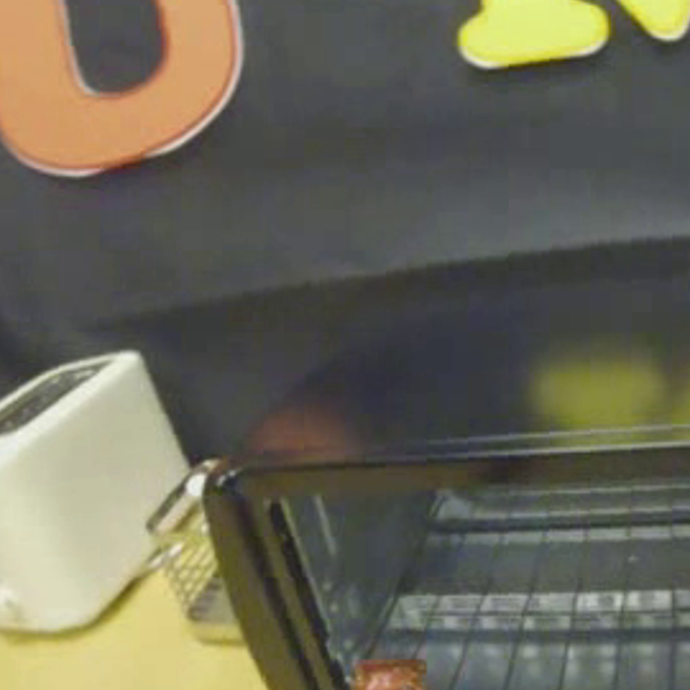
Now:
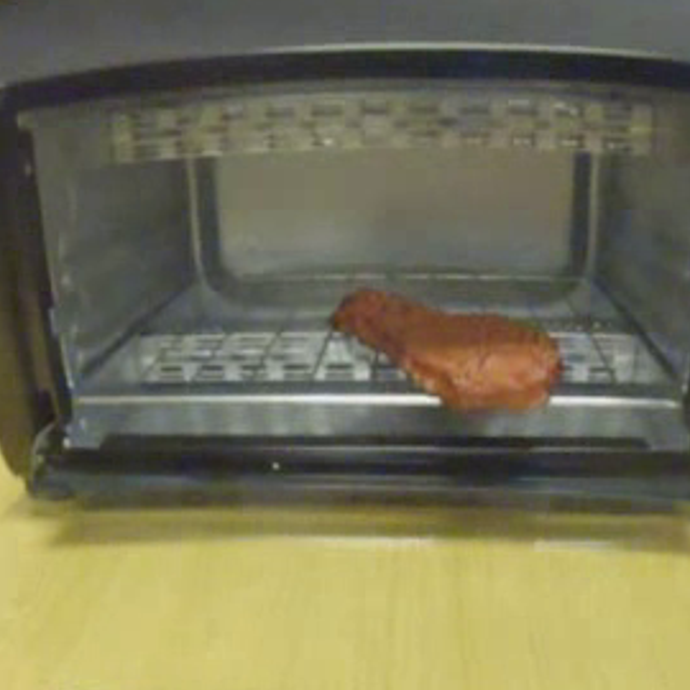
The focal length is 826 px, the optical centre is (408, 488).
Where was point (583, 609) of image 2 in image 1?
out of view
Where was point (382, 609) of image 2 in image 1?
out of view
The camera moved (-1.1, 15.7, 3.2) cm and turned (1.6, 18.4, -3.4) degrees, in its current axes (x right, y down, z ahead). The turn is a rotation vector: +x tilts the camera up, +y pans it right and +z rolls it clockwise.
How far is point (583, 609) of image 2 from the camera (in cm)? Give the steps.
Match in image 1: out of view, so can't triangulate
Estimated depth ≈ 27.1 cm
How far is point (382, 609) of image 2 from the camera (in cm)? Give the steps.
Match in image 1: out of view, so can't triangulate
Estimated depth ≈ 27.2 cm
